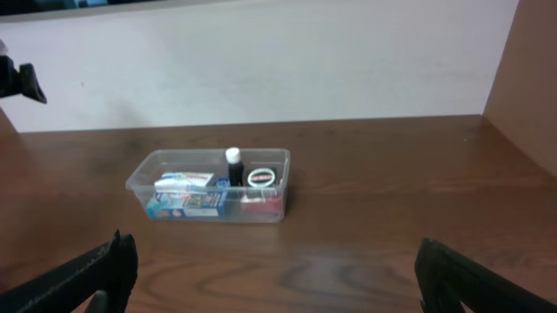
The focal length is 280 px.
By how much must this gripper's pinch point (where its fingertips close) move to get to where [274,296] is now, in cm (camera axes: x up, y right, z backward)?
(-18.6, -0.2, -34.2)

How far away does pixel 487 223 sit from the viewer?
0.517 m

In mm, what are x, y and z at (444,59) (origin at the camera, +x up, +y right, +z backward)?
(264, 465, -774)

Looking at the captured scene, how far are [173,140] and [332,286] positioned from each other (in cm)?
65.4

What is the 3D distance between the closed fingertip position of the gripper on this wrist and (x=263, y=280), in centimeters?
40.7

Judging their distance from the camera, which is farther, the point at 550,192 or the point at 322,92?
the point at 322,92

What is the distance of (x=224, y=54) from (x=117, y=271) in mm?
805

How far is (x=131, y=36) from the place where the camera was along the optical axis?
31.80 inches

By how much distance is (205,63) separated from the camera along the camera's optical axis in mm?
835

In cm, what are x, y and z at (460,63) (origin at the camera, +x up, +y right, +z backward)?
(25.3, 51.3, -77.6)

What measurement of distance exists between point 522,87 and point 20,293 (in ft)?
3.052

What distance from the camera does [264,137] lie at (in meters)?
0.850

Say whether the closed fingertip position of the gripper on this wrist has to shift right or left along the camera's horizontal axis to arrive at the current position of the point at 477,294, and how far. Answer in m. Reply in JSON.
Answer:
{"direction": "right", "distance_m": 0.048}

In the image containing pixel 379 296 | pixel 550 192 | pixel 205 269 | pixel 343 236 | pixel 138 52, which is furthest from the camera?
pixel 138 52

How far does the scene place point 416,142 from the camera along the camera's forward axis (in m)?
0.757

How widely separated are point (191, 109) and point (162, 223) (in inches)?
17.55

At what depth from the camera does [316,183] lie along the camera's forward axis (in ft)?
2.151

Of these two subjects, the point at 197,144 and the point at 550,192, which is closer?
the point at 550,192

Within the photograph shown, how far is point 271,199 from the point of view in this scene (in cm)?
52.4

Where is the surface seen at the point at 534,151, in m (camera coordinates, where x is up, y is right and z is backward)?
(0.008, 0.607, -0.655)

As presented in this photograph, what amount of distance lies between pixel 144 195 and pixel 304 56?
1.806 ft

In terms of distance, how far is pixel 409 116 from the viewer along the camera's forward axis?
0.878 m

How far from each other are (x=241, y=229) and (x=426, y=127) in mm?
613

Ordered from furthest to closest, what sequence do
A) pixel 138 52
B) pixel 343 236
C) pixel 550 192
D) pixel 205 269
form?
1. pixel 138 52
2. pixel 550 192
3. pixel 343 236
4. pixel 205 269

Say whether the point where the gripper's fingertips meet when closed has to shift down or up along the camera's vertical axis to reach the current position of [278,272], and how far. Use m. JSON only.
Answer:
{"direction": "down", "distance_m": 0.162}

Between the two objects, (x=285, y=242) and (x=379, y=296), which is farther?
(x=285, y=242)

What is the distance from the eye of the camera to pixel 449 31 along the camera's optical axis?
73.4 cm
